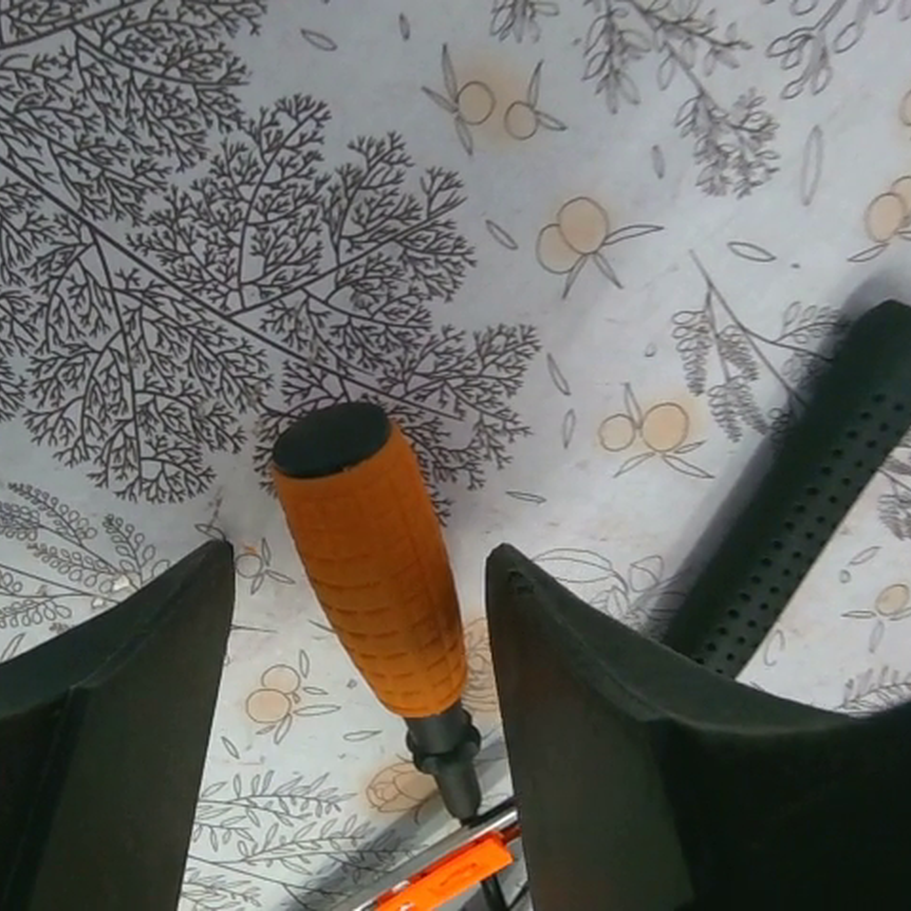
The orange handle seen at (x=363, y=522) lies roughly 0.028 m from the fingertips.
